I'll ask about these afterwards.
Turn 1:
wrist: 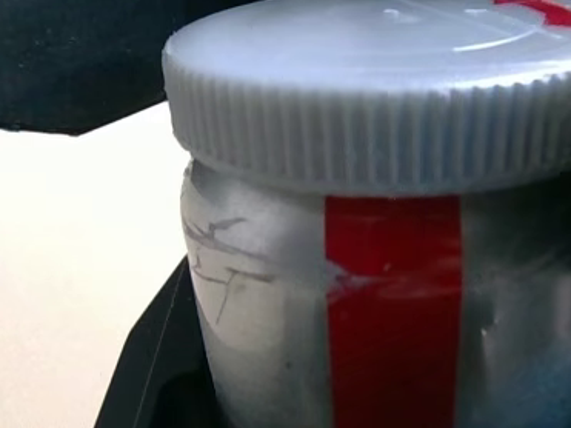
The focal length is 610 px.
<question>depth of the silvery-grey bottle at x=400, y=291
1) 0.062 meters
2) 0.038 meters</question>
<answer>1)</answer>
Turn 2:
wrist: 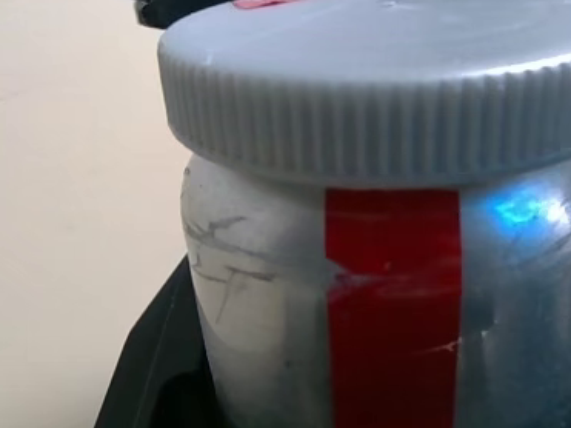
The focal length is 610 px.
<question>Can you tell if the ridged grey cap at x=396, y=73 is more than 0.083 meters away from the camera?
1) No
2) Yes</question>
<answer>1)</answer>
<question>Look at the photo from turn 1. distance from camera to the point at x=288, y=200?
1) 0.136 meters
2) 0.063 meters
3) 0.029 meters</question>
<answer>2)</answer>
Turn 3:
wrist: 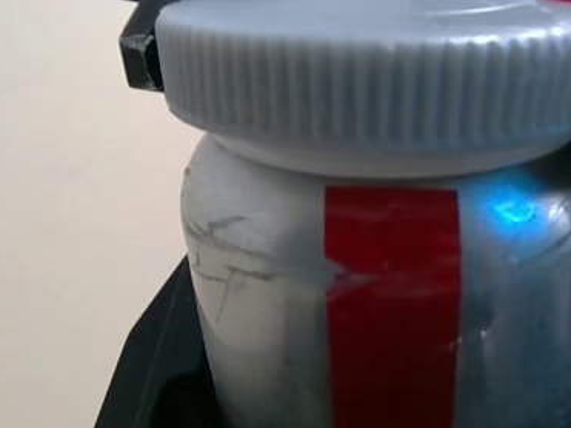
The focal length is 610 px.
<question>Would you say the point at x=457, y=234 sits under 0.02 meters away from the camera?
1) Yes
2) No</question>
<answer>2)</answer>
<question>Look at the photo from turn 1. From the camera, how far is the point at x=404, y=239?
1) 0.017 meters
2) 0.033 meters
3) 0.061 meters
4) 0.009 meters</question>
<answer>3)</answer>
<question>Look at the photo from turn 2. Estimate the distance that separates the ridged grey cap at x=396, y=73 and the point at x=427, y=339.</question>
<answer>0.029 meters</answer>
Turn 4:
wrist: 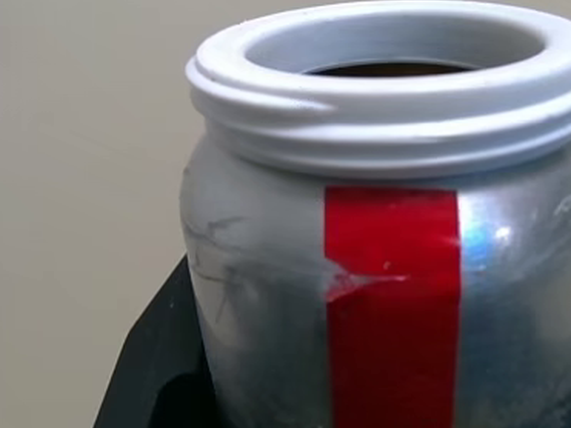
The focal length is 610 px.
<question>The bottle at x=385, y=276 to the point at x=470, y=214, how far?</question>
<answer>0.011 meters</answer>
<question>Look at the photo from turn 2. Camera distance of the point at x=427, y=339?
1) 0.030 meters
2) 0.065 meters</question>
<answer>2)</answer>
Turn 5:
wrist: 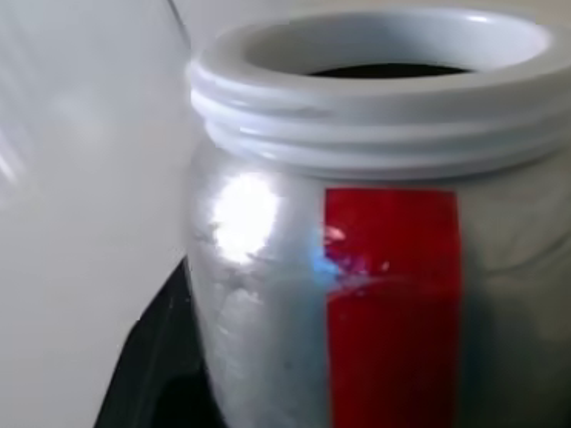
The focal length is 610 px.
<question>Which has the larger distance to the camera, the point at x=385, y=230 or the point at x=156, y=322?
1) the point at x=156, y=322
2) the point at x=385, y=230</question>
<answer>1)</answer>
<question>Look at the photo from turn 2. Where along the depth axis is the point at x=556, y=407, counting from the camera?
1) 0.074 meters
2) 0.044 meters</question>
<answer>1)</answer>
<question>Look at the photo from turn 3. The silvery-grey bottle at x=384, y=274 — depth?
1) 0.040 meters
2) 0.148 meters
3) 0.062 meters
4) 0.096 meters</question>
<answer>3)</answer>
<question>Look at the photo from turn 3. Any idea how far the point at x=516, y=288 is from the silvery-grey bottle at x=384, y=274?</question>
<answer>0.014 meters</answer>
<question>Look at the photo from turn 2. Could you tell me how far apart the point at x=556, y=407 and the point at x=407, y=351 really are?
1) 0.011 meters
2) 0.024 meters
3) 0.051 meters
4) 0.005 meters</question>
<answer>2)</answer>
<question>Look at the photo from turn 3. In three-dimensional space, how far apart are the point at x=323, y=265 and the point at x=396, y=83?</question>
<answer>0.020 meters</answer>
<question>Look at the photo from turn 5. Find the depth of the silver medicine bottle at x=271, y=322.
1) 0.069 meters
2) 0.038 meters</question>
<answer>1)</answer>
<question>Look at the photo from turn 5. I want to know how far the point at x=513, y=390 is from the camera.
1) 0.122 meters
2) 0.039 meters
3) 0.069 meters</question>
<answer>3)</answer>
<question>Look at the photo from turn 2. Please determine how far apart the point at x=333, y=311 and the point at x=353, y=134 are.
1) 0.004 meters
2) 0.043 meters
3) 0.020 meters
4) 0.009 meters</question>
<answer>3)</answer>
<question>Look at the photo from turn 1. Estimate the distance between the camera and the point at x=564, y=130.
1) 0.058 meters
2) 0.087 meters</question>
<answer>1)</answer>
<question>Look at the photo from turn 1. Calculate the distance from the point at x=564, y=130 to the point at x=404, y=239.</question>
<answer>0.019 meters</answer>
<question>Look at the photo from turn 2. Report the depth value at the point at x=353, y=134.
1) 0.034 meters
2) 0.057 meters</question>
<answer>2)</answer>
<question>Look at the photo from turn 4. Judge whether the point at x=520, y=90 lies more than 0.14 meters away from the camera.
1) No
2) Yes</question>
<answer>1)</answer>
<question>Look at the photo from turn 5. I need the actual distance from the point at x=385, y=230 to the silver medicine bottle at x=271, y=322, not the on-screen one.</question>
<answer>0.017 meters</answer>
